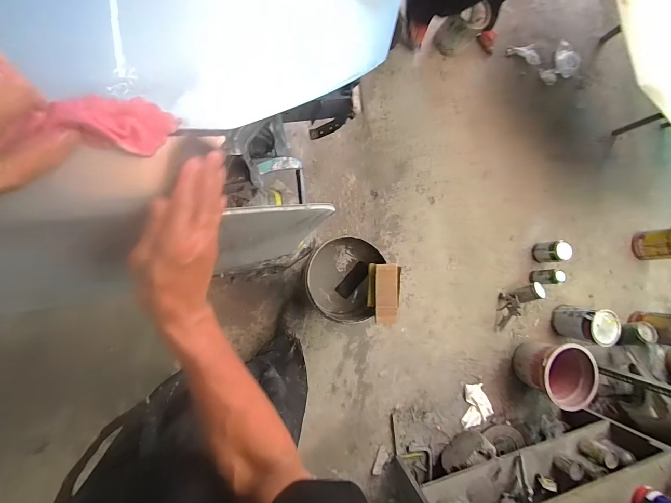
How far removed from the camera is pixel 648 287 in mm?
1812

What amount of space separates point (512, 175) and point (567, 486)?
1413mm

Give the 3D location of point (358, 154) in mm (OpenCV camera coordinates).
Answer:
(110, -471, 1502)

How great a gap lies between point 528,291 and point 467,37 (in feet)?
4.218

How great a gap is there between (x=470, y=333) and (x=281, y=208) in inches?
57.45

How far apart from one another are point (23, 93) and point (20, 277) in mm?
1584

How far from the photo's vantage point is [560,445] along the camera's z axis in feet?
4.085

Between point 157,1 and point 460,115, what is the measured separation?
1458 mm

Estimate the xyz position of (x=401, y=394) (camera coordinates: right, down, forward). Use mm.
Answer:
(310, 672, 1454)

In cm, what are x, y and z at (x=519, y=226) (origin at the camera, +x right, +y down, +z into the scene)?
(102.9, -13.8, 172.5)

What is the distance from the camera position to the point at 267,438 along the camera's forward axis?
348mm

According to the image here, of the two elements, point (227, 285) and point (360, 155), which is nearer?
point (227, 285)

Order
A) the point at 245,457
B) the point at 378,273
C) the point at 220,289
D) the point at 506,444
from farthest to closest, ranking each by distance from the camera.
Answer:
the point at 506,444 > the point at 220,289 > the point at 378,273 > the point at 245,457

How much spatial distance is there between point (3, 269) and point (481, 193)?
225.1 cm

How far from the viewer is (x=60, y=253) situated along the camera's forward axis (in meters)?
1.317

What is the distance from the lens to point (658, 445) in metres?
1.104

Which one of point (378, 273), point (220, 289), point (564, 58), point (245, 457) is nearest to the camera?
point (245, 457)

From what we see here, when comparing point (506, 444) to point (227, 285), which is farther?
point (506, 444)

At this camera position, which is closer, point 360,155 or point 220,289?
point 220,289

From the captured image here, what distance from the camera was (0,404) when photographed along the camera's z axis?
1.265 m

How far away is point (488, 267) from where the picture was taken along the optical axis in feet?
5.225

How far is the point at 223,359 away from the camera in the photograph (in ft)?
1.127

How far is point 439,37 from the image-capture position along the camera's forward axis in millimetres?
1557
